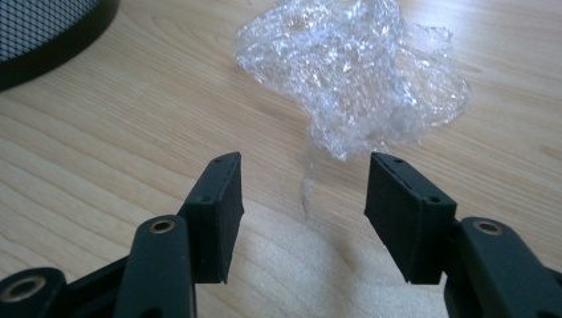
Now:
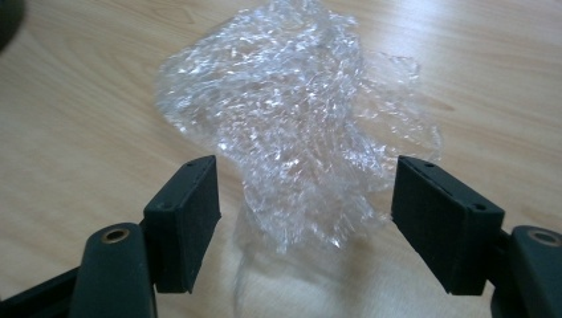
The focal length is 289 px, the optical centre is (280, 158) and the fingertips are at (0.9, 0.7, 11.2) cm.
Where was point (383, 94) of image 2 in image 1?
[419, 55]
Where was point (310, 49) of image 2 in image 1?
[359, 16]
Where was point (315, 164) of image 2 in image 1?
[364, 102]
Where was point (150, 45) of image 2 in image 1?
[219, 21]
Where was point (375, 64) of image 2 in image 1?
[413, 33]
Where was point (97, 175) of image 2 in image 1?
[191, 114]
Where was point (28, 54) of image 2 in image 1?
[125, 29]
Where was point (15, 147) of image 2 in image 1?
[127, 94]
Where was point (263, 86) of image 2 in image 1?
[321, 45]
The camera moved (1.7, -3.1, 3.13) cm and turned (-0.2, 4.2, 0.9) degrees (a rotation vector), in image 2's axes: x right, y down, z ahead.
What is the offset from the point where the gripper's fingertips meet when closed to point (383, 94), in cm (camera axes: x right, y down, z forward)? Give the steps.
In image 1: (419, 55)
Lens distortion: small
Corrected for the turn = (419, 55) rotated by (0.2, -4.2, -0.9) degrees = (392, 55)
Disparity in y = 55 − 94 = -39 px
Pixels from centre = 55 − 158 = -103 px
Depth = (focal length × move down − pixels from centre × move ahead) ÷ disparity = (289 × (-3.1) − (-103) × 3.13) ÷ (-39) = (-895.9 − (-322.39)) ÷ (-39) = -573.51 ÷ (-39) = 14.7 cm
Right of the camera = (x − centre x) × depth ÷ focal length = (383 − 280) × 14.7 ÷ 289 = 5.2 cm
Down from the camera = (y − centre y) × depth ÷ focal length = (94 − 158) × 14.7 ÷ 289 = -3.3 cm
From the fingertips = (right, down, depth) − fingertips = (5.2, -3.3, 14.7) − (0.9, 0.7, 11.2) = (4.3, -4.0, 3.5) cm
If I closed now, would that point be between the fingertips? no
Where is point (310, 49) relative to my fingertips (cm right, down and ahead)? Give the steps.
In image 1: (359, 16)
Lens distortion: small
Corrected for the turn = (359, 16) rotated by (0.2, -4.2, -0.9) degrees = (335, 16)
Disparity in y = 16 − 49 = -33 px
Pixels from centre = 16 − 158 = -142 px
Depth = (focal length × move down − pixels from centre × move ahead) ÷ disparity = (289 × (-3.1) − (-142) × 3.13) ÷ (-33) = (-895.9 − (-444.46)) ÷ (-33) = -451.44 ÷ (-33) = 13.7 cm
Right of the camera = (x − centre x) × depth ÷ focal length = (310 − 280) × 13.7 ÷ 289 = 1.4 cm
Down from the camera = (y − centre y) × depth ÷ focal length = (49 − 158) × 13.7 ÷ 289 = -5.2 cm
From the fingertips = (right, down, depth) − fingertips = (1.4, -5.2, 13.7) − (0.9, 0.7, 11.2) = (0.5, -5.9, 2.5) cm
If I closed now, would that point be between the fingertips? no
